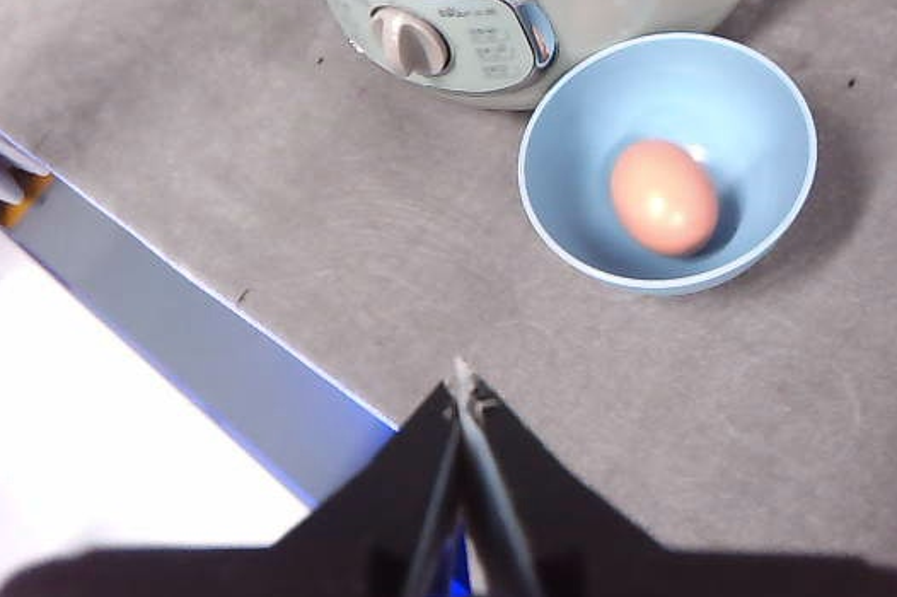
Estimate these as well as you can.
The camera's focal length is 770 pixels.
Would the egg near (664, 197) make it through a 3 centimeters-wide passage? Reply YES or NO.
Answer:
NO
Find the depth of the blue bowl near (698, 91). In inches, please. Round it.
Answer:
Roughly 14 inches.
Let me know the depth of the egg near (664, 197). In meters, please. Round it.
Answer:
It's 0.33 meters away.
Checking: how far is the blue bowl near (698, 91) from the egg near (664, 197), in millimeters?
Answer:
That's roughly 58 millimeters.
